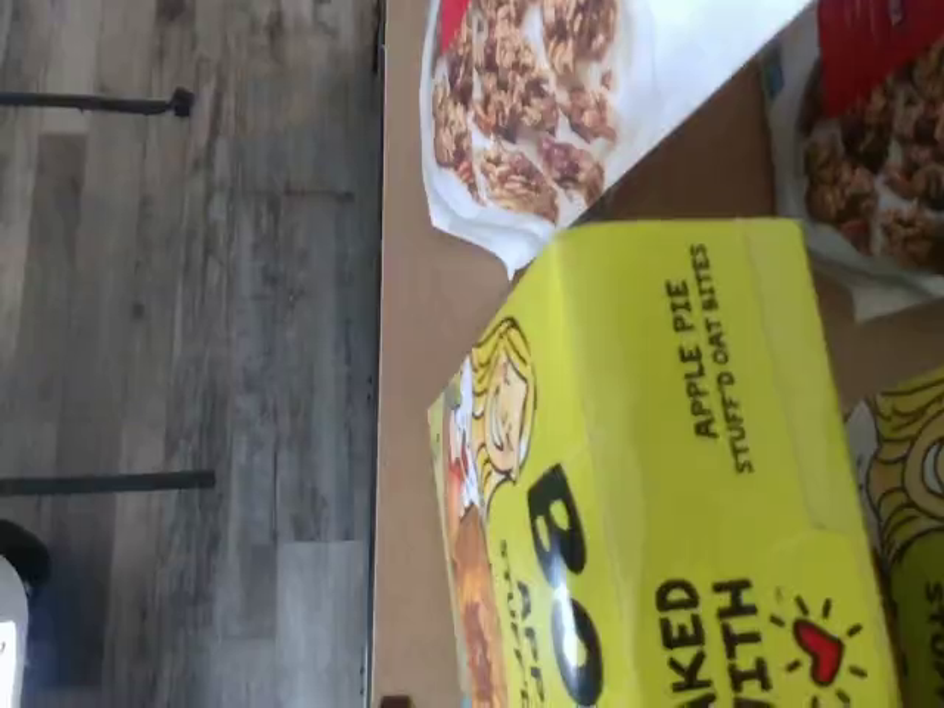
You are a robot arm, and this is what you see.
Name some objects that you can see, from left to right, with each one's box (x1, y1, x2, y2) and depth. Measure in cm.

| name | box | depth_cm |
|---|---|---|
| white granola bag | [419, 0, 807, 274] | 23.4 |
| yellow snack box | [429, 220, 898, 708] | 14.5 |
| white granola bag | [761, 6, 944, 320] | 28.4 |
| yellow snack box | [847, 369, 944, 707] | 22.7 |

